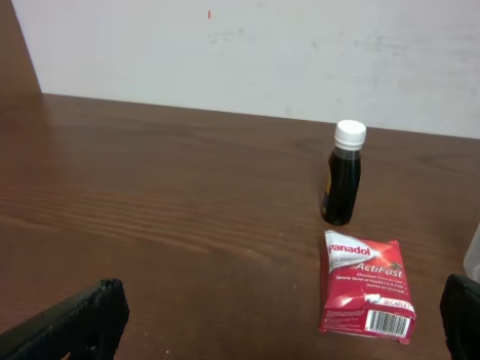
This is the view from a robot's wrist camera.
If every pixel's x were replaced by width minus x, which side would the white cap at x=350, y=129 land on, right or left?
left
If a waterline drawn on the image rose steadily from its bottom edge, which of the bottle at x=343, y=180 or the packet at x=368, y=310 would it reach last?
the bottle
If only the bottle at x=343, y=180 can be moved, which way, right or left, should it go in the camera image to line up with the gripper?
left
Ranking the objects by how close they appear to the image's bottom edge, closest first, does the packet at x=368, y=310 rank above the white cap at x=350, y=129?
yes
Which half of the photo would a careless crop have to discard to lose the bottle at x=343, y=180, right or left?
right
